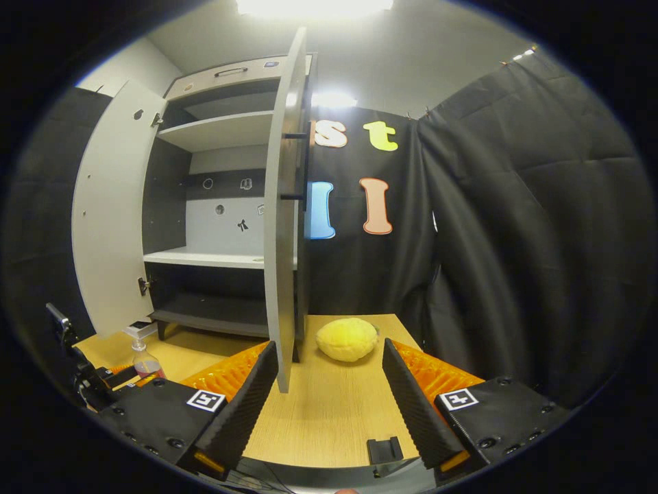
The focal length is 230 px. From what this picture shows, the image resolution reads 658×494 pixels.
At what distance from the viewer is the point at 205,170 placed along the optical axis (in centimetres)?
75.4

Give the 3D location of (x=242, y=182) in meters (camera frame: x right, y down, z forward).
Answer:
(-0.343, -0.293, 0.781)

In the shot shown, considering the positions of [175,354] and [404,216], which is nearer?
[175,354]

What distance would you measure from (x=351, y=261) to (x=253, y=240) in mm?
472

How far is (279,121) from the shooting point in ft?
0.783

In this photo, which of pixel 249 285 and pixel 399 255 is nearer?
pixel 249 285

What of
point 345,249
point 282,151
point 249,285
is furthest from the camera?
point 345,249

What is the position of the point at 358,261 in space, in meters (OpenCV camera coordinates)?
(0.144, 0.080, 1.038)

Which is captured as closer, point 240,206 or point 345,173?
point 240,206

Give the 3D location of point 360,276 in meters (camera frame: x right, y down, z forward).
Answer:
(0.156, 0.166, 1.049)

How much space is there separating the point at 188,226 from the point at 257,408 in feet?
3.001

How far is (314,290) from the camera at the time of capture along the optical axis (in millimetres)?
1015

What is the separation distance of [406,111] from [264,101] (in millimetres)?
1184

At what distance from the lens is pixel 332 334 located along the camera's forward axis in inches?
23.74

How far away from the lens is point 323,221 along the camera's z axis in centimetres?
96.0

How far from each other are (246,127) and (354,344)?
0.844m

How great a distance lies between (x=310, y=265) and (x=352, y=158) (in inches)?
26.07

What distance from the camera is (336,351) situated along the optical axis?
57.1 centimetres

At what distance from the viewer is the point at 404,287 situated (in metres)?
1.084

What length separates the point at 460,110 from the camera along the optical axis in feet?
2.522

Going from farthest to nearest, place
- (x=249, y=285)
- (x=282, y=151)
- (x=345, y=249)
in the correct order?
(x=345, y=249), (x=249, y=285), (x=282, y=151)

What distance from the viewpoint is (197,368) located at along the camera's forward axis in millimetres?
461

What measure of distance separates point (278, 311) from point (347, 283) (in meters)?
0.797
